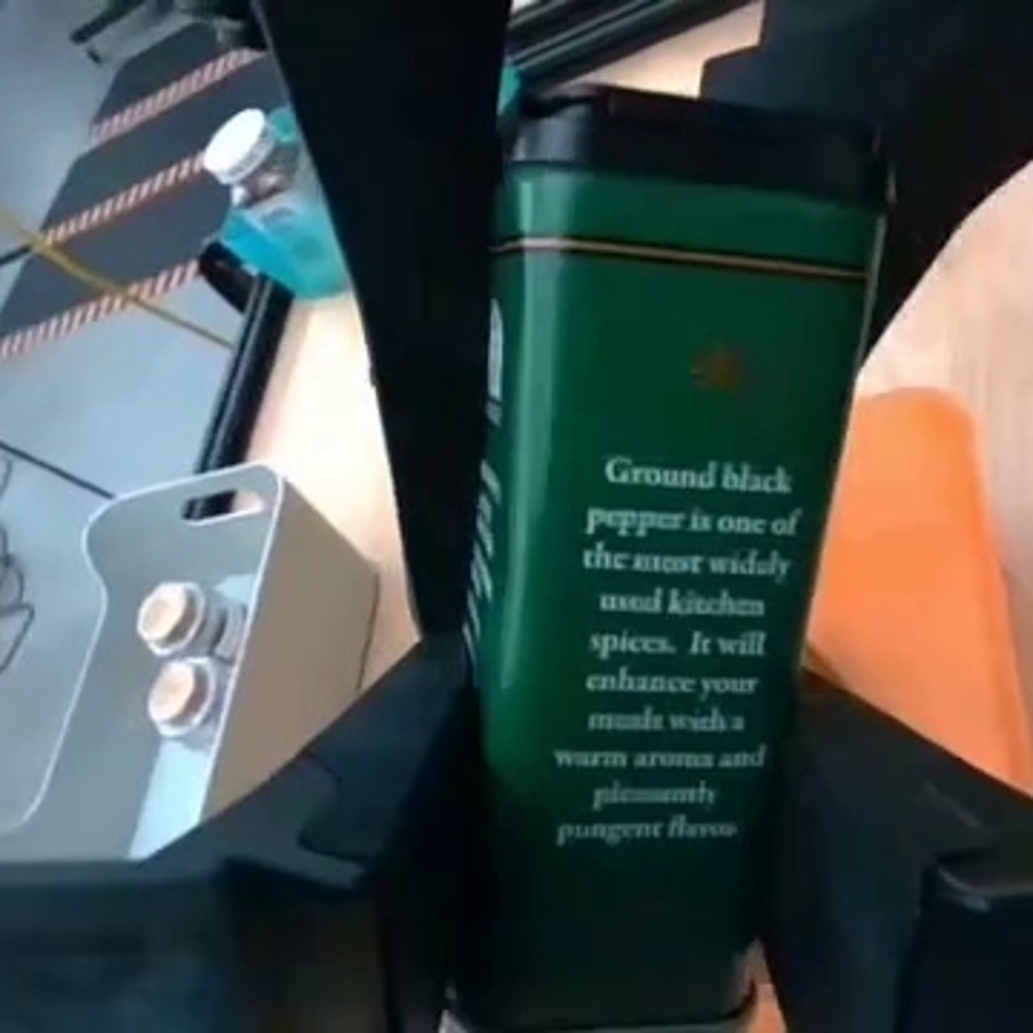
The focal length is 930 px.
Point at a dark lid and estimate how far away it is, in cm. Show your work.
Location: (601, 127)
Edges: (522, 119), (883, 163)
Apparent size = sqrt((883 - 522)^2 + (163 - 119)^2) = 364 px
Physical size: about 2.7 cm
Depth = focal length * physical size / apparent size = 930 * 2.7 / 364 = 6.9 cm
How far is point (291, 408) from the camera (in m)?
0.570
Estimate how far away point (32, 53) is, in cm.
455.2
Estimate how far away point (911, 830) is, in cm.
6.3
